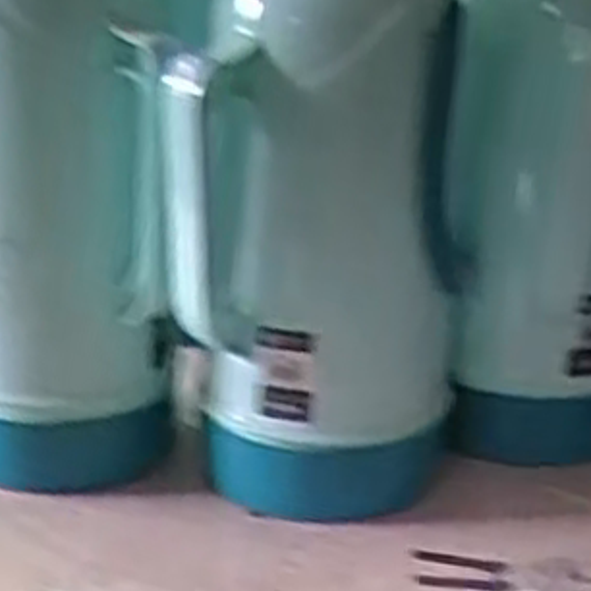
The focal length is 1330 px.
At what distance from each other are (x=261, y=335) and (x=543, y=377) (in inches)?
8.04

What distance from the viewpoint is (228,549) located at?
76.0 centimetres

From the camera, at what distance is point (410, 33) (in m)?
0.705

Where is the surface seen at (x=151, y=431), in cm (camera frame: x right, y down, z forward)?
(-9.2, 8.7, 84.2)

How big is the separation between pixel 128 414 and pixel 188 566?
0.118m

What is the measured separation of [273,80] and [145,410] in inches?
8.90

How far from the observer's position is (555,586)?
0.729m

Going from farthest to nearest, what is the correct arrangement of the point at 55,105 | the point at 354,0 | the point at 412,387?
the point at 412,387 → the point at 55,105 → the point at 354,0

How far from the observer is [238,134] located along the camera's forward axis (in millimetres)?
739

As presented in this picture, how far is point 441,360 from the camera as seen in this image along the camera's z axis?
0.844 metres

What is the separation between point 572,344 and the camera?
84.3 cm

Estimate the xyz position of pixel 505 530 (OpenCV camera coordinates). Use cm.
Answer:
(12.5, 14.0, 78.3)

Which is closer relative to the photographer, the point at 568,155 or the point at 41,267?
the point at 41,267

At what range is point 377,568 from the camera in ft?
2.433

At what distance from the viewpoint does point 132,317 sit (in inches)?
31.14

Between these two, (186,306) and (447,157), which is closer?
(186,306)

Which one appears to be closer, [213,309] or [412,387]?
[213,309]

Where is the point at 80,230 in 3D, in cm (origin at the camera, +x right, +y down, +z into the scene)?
(-12.6, -3.7, 78.0)

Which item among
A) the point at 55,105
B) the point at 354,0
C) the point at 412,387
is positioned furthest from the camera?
the point at 412,387

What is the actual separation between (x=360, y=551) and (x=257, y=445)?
9.0cm

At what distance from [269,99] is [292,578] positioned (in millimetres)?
264

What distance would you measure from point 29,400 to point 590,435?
35.6 cm

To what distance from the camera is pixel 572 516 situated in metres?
0.806
